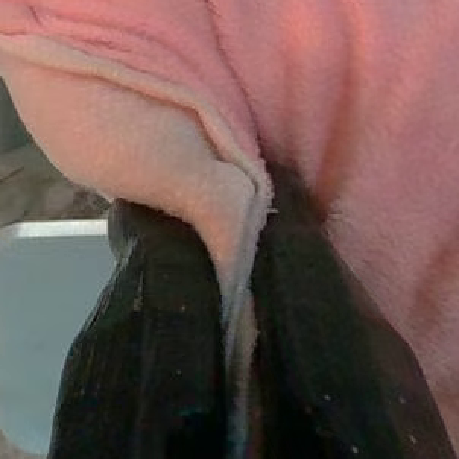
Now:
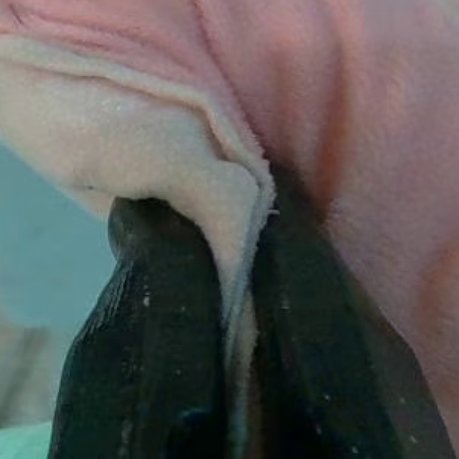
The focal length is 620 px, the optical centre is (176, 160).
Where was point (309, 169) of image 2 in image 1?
moved
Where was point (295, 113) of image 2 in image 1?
moved
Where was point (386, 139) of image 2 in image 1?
moved
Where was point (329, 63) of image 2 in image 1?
moved
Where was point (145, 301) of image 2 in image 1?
on the gripper
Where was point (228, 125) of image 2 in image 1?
moved
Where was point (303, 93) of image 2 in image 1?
moved
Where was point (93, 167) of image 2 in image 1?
moved
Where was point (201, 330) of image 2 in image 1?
on the gripper
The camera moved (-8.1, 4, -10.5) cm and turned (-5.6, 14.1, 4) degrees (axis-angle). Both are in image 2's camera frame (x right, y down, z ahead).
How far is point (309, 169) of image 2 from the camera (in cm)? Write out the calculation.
Same point in image 1: it moved, so can't triangulate
Estimated depth: about 9.2 cm
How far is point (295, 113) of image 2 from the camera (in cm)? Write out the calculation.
Same point in image 1: it moved, so can't triangulate
Estimated depth: about 9.5 cm
